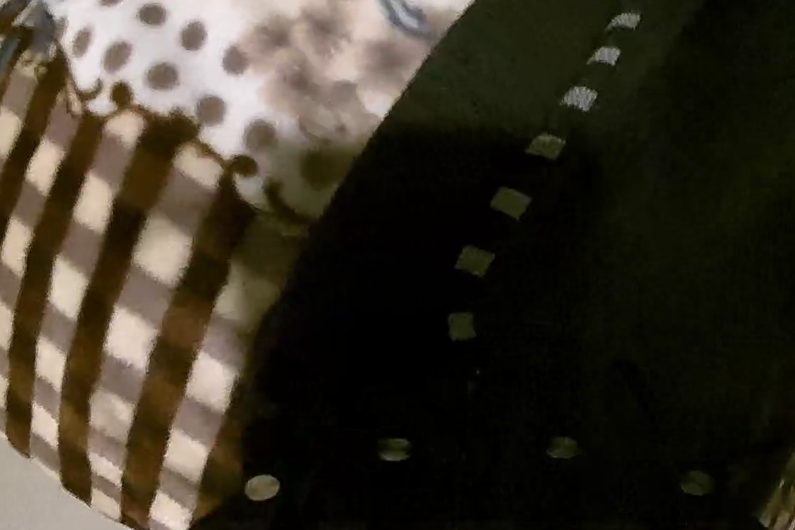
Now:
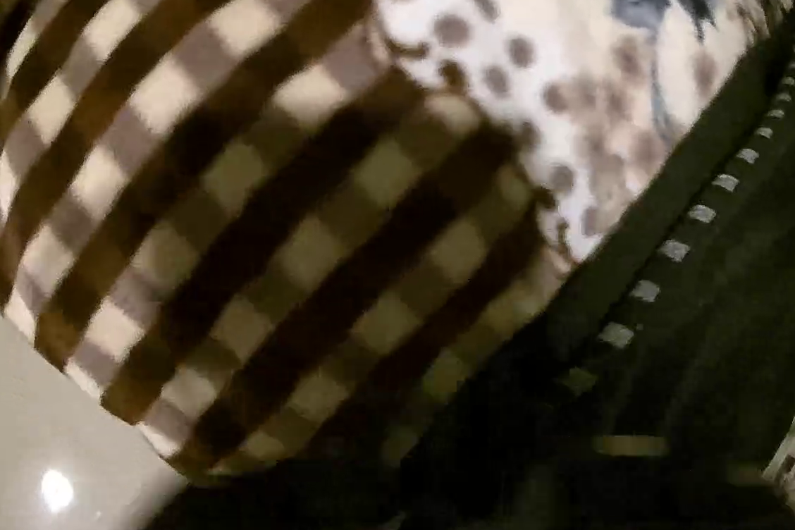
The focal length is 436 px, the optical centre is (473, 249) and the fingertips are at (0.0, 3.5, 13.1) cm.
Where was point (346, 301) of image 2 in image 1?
[96, 321]
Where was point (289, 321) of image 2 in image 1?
[72, 350]
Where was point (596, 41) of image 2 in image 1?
out of view
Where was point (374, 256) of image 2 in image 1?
[104, 277]
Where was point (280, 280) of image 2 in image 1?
[55, 314]
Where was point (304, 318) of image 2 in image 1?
[78, 344]
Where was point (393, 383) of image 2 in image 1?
[160, 391]
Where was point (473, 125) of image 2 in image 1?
[142, 128]
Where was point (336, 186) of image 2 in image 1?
[68, 228]
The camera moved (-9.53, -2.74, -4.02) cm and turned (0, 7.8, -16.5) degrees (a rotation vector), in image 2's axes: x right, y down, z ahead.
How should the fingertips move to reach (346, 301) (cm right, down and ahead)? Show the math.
In image 1: (96, 321)
Lens distortion: too large to triangulate
Depth ≈ 12.1 cm
Right of the camera ≈ -3.7 cm
Down from the camera ≈ 1.5 cm
Offset = (right, down, depth) − fingertips = (-3.7, 1.5, 12.1) − (0.0, 3.5, 13.1) = (-3.7, -2.0, -1.0) cm
If I closed now, would that point be between the fingertips? no
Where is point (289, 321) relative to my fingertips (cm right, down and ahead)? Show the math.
In image 1: (72, 350)
Lens distortion: too large to triangulate
Depth ≈ 11.5 cm
Right of the camera ≈ -5.2 cm
Down from the camera ≈ 2.0 cm
Offset = (right, down, depth) − fingertips = (-5.2, 2.0, 11.5) − (0.0, 3.5, 13.1) = (-5.2, -1.5, -1.6) cm
If I closed now, would that point be between the fingertips? no
